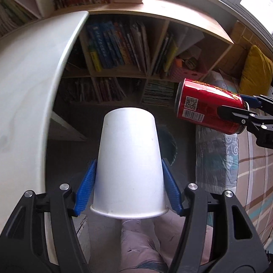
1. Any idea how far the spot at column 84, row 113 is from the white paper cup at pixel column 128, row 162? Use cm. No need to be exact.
92
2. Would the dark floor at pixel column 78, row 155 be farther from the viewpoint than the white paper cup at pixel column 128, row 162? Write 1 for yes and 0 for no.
1
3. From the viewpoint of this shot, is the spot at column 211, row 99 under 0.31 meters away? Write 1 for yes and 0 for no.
1
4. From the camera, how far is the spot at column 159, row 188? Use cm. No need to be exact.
9
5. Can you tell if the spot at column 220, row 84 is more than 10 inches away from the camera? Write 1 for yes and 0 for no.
1
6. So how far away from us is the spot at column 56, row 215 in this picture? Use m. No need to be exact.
0.05
